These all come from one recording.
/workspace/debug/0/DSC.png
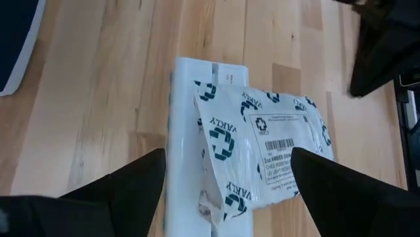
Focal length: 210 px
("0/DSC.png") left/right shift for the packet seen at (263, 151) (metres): right by 0.033
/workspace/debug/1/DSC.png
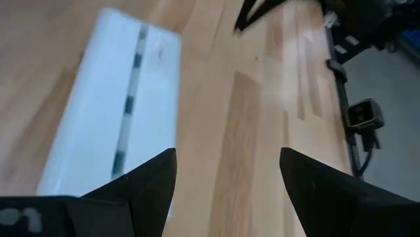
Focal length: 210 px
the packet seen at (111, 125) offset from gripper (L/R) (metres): left by 0.087
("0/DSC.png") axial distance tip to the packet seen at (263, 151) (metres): 0.063
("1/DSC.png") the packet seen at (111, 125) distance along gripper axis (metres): 0.056
